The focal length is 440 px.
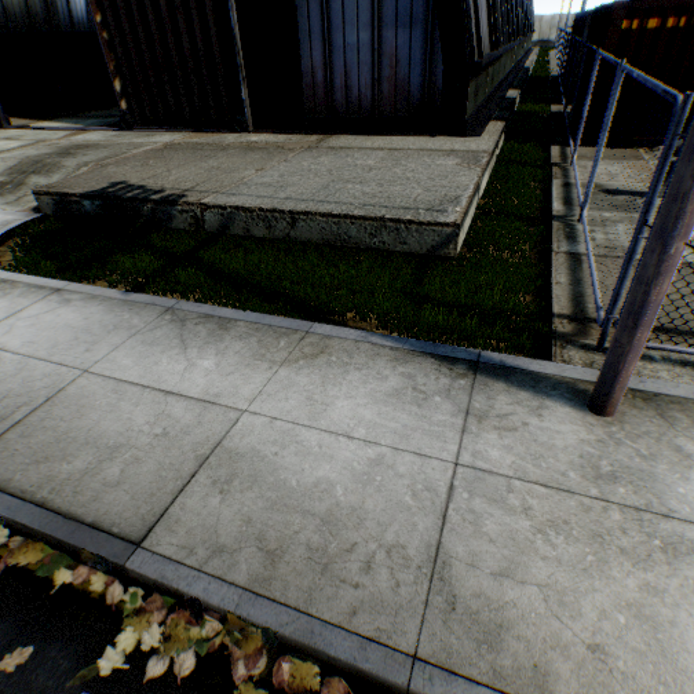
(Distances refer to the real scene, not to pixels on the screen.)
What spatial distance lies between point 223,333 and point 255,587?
2.91 metres

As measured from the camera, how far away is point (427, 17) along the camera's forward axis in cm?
1003

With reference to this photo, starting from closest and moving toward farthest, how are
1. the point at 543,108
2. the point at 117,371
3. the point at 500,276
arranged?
the point at 117,371, the point at 500,276, the point at 543,108

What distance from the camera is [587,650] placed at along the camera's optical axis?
2306mm

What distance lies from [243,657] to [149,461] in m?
1.61

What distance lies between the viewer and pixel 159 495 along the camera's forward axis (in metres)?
3.19

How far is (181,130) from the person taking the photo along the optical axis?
529 inches

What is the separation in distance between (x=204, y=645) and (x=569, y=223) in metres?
7.43

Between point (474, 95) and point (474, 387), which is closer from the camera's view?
point (474, 387)

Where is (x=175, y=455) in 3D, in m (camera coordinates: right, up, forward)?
(-1.37, -0.86, 3.49)

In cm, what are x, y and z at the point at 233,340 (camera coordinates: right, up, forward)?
(-125, 7, 480)

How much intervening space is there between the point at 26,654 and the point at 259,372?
8.41 feet

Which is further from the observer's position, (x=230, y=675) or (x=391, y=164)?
(x=391, y=164)

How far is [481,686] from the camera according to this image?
86.3 inches

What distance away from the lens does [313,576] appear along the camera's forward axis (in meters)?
2.67

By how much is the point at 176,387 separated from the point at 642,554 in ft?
12.5

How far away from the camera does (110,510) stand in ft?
10.2

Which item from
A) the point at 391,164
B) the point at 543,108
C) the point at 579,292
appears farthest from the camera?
the point at 543,108

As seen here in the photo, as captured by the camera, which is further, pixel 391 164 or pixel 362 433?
pixel 391 164

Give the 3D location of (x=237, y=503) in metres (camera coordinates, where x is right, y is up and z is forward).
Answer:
(-0.78, -1.11, 3.11)

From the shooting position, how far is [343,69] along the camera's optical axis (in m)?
11.2

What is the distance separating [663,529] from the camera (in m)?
2.84

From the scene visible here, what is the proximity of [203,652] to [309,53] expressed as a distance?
502 inches
